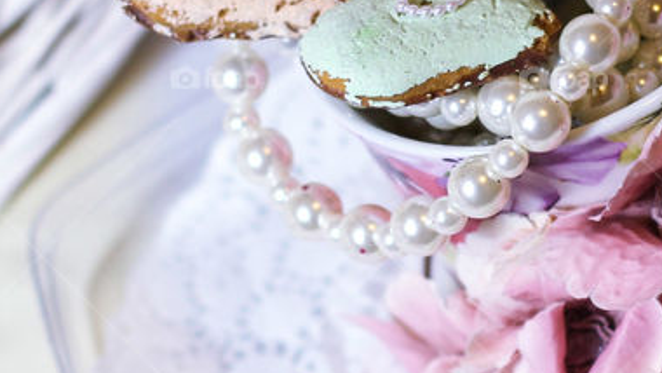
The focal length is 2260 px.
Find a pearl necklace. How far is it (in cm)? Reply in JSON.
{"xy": [504, 105], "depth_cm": 41.1}
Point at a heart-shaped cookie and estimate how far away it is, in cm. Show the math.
Location: (424, 20)
Opposite edges: (298, 47), (542, 2)
Size in pixels = √((542 - 298)² + (47 - 2)²) = 248 px
Actual size ≈ 4.5 cm
Distance from the camera = focal length × actual size / size in pixels = 2260 × 4.5 / 248 = 41.0 cm
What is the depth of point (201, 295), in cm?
52.9
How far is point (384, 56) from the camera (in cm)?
40.7
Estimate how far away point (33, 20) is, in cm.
56.2
